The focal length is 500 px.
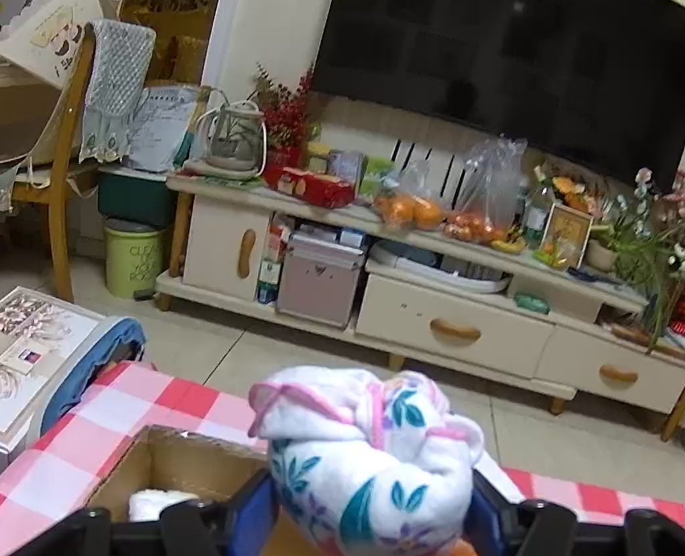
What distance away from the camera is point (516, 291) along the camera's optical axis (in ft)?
4.274

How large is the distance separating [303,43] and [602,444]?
4.929 feet

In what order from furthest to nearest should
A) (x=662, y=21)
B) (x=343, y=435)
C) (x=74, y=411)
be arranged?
(x=662, y=21) > (x=74, y=411) > (x=343, y=435)

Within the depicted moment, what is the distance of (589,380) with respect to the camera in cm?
128.5

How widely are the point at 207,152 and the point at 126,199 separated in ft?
0.947

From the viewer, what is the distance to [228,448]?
254 millimetres

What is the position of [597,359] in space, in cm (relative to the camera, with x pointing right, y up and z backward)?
(72.7, -21.2, -126.3)

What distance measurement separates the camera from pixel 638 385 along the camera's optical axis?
1264mm

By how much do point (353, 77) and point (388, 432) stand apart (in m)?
1.418

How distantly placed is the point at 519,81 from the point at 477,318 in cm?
71.6

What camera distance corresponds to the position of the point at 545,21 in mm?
1236

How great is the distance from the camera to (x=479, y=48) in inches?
51.19

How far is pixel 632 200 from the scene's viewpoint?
52.86 inches

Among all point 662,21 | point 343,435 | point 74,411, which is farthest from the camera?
point 662,21

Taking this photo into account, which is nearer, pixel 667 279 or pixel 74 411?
pixel 74 411

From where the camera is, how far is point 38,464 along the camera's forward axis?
0.310 meters

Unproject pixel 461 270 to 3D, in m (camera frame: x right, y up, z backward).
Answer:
(0.319, 0.026, -1.315)

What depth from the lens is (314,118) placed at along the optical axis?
1484 mm

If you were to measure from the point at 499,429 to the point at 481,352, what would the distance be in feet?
0.706

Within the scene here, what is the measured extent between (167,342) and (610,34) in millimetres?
1580

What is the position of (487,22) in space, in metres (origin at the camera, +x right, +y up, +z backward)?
(0.401, 0.769, -1.270)

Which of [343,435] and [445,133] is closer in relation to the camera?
[343,435]
